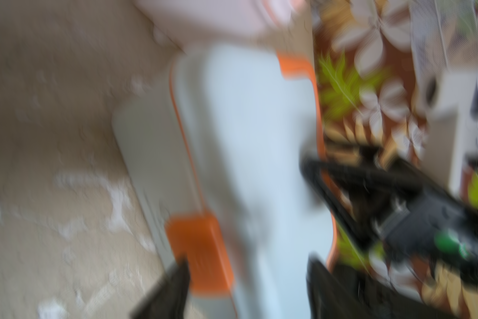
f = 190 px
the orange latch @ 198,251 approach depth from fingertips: 1.8 cm
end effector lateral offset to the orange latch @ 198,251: left 3.2 cm
